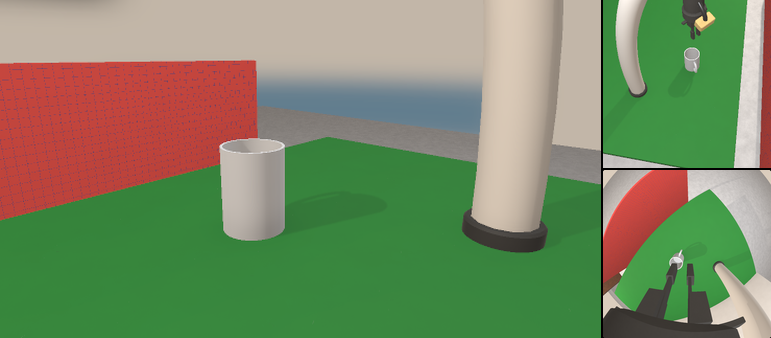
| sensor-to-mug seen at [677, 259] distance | 495 millimetres |
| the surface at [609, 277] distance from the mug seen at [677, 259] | 1399 millimetres |
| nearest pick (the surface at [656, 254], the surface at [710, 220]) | the surface at [710, 220] |
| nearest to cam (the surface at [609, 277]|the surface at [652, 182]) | the surface at [652, 182] |
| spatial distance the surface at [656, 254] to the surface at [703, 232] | 355 millimetres |
